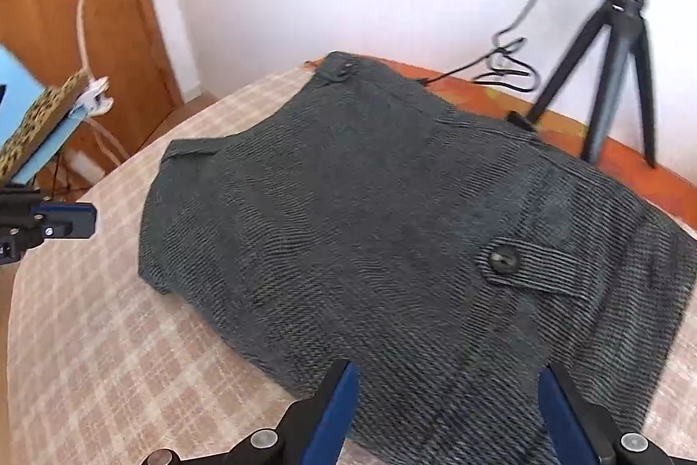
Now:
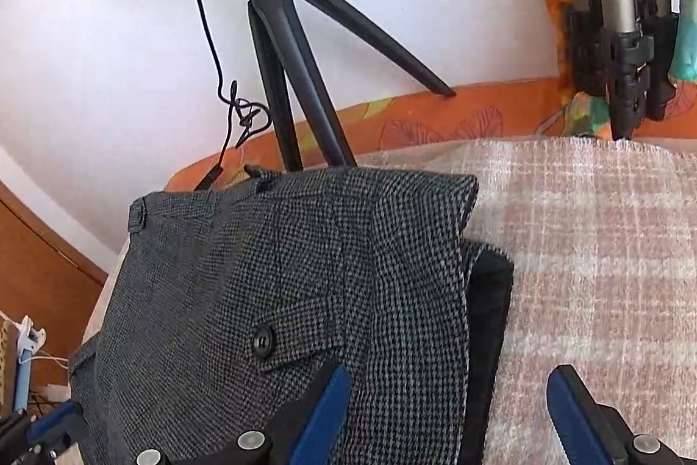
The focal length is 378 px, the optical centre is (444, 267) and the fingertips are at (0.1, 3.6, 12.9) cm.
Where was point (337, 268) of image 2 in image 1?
[591, 245]
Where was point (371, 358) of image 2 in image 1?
[604, 319]
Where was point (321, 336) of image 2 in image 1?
[567, 284]
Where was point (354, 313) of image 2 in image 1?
[597, 282]
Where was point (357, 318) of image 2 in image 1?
[597, 287]
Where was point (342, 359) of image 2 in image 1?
[581, 309]
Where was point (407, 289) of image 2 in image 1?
[645, 290]
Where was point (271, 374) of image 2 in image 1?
[502, 288]
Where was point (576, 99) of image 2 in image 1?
out of view
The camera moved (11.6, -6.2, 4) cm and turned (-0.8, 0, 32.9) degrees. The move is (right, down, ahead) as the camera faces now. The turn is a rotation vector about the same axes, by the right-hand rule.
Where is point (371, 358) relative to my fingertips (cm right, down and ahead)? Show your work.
Same point in image 1: (604, 319)
Lens distortion: too large to triangulate
Depth by eye ≈ 14.4 cm
Right of the camera ≈ -2.9 cm
Down from the camera ≈ 3.6 cm
Offset = (right, down, depth) - fingertips = (-2.9, 3.6, 14.4) - (0.1, 3.6, 12.9) = (-3.0, 0.0, 1.5) cm
Between the fingers? maybe
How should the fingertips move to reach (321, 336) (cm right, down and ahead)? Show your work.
Same point in image 1: (567, 284)
Lens distortion: small
Corrected for the turn = (567, 284) rotated by (0.8, 0, -32.9) degrees = (555, 209)
Parallax in x = 555 - 321 = 234 px
Pixels from centre = 555 - 444 = 111 px
Depth = (focal length · move right - pixels from centre · move ahead) / parallax = (378 · 11.6 - 111 · 4) / 234 = (4384.8 - 444) / 234 = 3940.8 / 234 = 16.8 cm
Right of the camera ≈ -5.8 cm
Down from the camera ≈ 3.2 cm
Offset = (right, down, depth) - fingertips = (-5.8, 3.2, 16.8) - (0.1, 3.6, 12.9) = (-5.9, -0.4, 3.9) cm
Between the fingers? no
